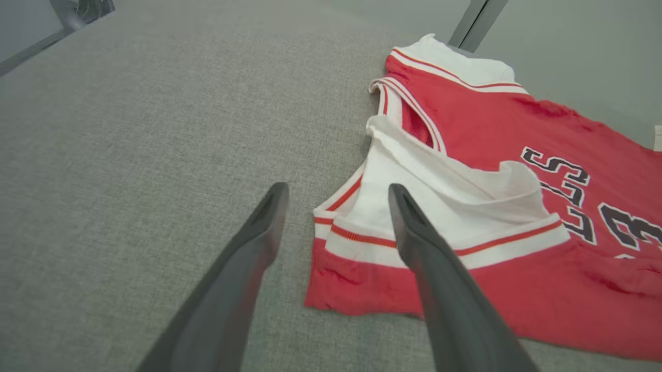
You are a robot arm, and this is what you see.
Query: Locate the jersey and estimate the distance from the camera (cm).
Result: x=516, y=129, 23.8 cm
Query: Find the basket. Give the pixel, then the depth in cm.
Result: no basket in view
